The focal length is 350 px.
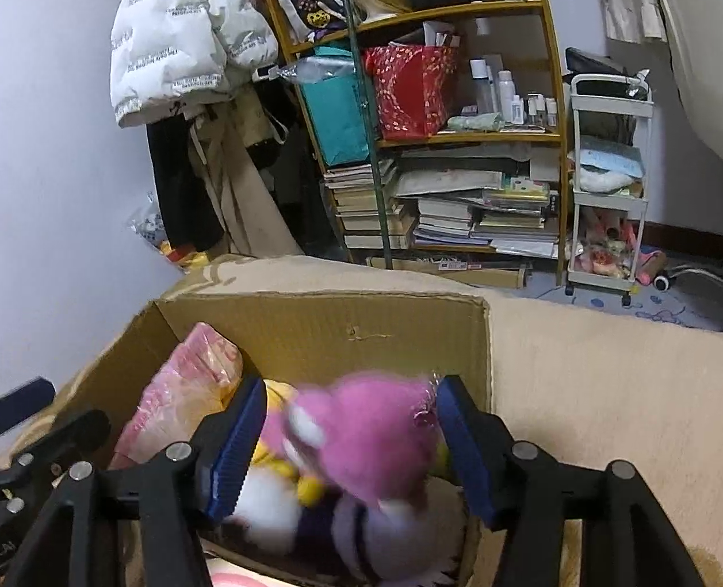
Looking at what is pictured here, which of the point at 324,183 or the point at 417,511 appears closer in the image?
the point at 417,511

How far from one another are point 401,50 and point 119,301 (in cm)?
118.3

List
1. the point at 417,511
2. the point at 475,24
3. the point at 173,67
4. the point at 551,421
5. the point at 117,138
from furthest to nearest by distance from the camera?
the point at 117,138 → the point at 475,24 → the point at 173,67 → the point at 551,421 → the point at 417,511

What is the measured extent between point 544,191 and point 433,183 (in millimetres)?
304

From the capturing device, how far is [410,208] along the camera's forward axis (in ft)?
3.30

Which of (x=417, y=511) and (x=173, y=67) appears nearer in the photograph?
(x=417, y=511)

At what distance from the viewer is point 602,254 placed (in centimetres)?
81.6

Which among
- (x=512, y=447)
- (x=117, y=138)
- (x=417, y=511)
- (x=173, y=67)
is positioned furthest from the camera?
(x=117, y=138)

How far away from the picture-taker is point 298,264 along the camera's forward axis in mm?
504

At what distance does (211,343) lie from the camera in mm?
232

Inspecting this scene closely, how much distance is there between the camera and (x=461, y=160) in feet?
2.92

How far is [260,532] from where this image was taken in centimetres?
14.9

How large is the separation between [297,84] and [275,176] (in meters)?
0.35

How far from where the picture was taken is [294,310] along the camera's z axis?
0.21 m

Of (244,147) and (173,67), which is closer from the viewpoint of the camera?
(173,67)

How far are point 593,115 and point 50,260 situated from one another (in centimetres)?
167.6

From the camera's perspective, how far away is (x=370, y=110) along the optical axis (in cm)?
79.6

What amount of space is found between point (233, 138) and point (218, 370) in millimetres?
920

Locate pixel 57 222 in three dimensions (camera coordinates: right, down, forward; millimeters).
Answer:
(-980, -229, 817)

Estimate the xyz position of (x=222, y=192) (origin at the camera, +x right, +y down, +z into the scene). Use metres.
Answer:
(-0.428, -0.314, 1.013)

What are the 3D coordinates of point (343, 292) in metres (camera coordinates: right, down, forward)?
(-0.010, 0.000, 0.198)

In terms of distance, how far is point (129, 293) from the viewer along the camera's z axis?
108.2 centimetres

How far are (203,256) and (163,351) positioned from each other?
0.93 m
